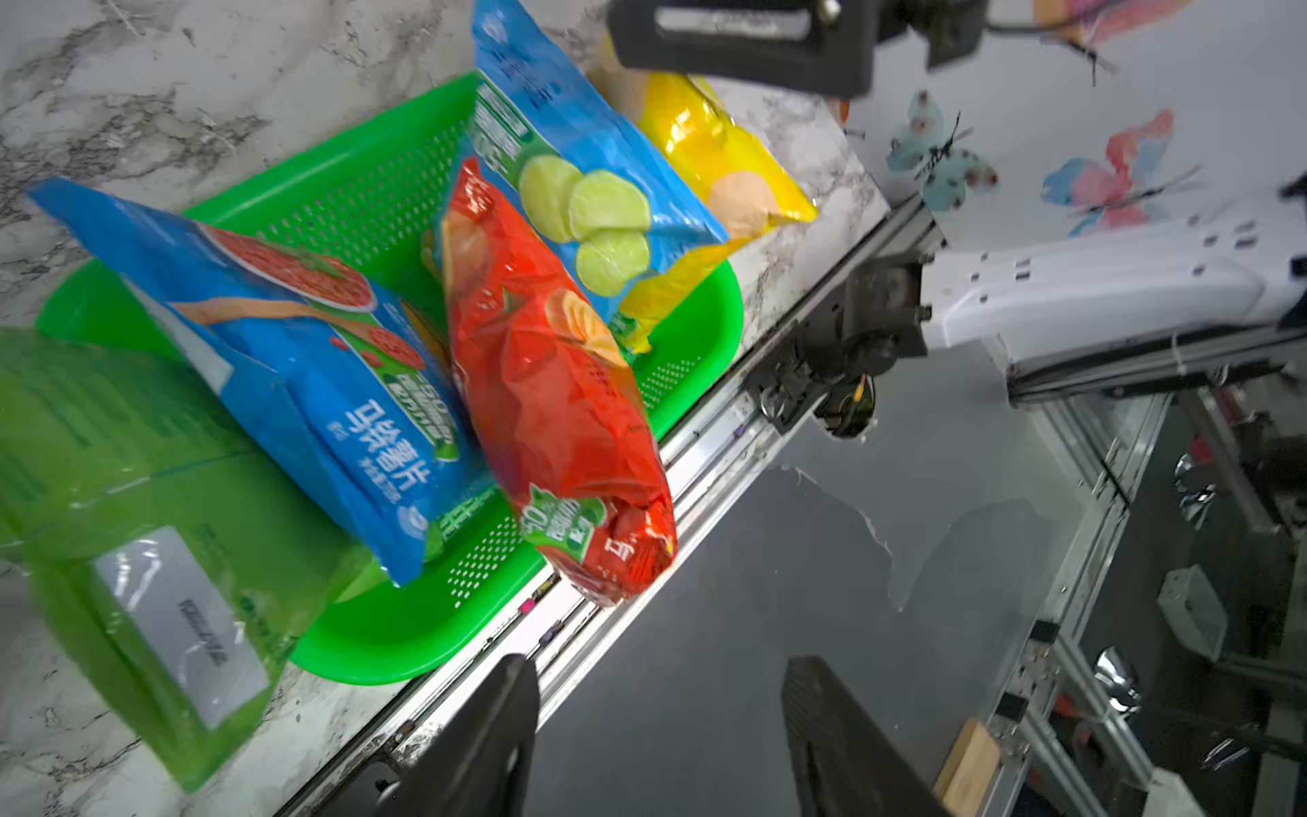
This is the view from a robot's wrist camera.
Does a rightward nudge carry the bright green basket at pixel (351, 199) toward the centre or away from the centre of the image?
toward the centre

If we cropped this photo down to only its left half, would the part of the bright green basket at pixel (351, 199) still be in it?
yes

